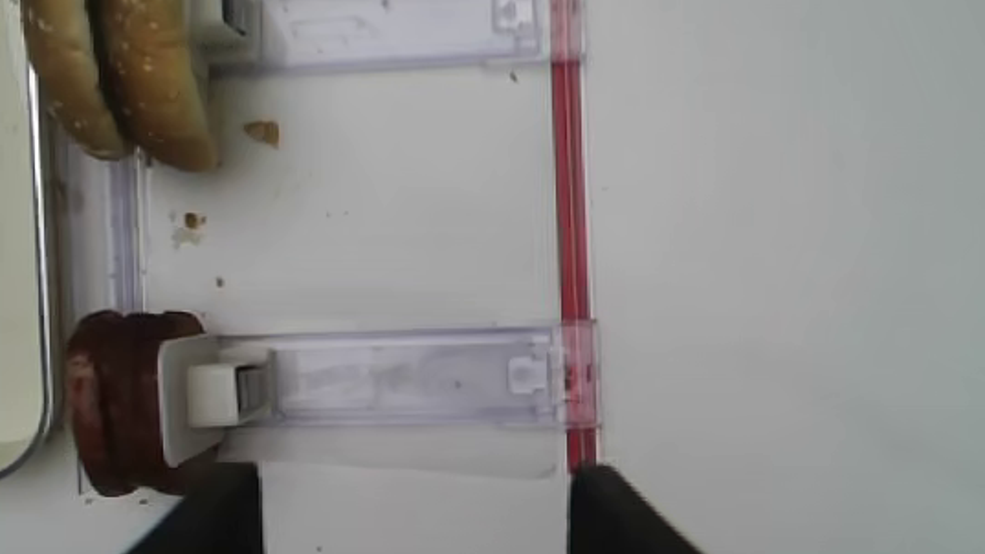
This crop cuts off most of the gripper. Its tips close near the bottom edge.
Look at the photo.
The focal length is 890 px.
Q: left shift needed to align gripper with the meat patties located at <121, 404>?
A: yes
Q: how far in front of the tool tip is the meat patties located at <121, 404>, along the approach
(Unit: cm)
A: 14.5 centimeters
